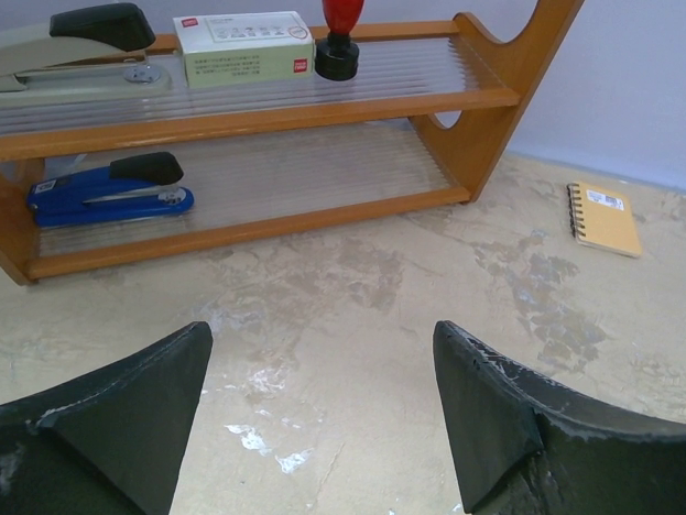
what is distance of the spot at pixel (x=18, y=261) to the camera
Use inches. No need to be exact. 15 in
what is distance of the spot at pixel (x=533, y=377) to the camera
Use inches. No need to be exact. 4 in
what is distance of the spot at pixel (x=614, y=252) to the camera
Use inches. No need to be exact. 20 in
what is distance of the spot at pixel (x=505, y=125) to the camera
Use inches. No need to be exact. 17 in
